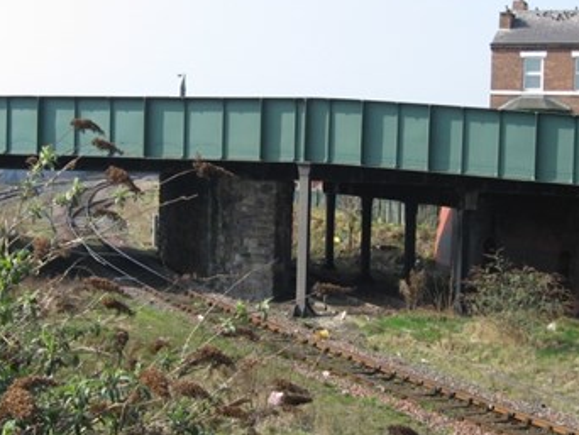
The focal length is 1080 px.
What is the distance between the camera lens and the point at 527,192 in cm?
2714

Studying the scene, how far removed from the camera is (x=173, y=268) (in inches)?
1362

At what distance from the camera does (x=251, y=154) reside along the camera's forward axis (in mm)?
27370

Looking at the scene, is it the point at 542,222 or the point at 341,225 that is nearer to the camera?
the point at 542,222

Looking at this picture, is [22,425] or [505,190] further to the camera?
[505,190]

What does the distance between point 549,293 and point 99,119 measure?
41.5ft

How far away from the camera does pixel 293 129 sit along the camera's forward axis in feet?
88.8

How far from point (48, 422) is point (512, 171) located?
2118 cm

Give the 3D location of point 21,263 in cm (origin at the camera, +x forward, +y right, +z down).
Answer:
(638, -159, 27)

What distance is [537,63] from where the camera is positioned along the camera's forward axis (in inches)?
1688

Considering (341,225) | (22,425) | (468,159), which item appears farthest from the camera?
(341,225)

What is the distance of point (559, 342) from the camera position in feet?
73.0

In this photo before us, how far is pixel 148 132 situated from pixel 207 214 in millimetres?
3046

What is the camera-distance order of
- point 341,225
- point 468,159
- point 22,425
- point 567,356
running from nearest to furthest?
point 22,425, point 567,356, point 468,159, point 341,225

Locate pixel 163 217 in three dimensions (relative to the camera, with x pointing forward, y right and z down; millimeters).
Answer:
(36632, -4289, 0)

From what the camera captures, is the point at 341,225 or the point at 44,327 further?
the point at 341,225

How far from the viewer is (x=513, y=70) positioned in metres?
42.9

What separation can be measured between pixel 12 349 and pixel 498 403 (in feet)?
39.7

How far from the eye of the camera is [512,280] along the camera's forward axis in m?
23.7

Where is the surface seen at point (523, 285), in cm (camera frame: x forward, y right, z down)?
(2380, 518, 150)

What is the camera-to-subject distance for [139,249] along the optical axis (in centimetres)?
4107

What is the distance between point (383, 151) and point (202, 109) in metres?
4.95

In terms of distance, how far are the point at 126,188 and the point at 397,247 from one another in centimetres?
3440
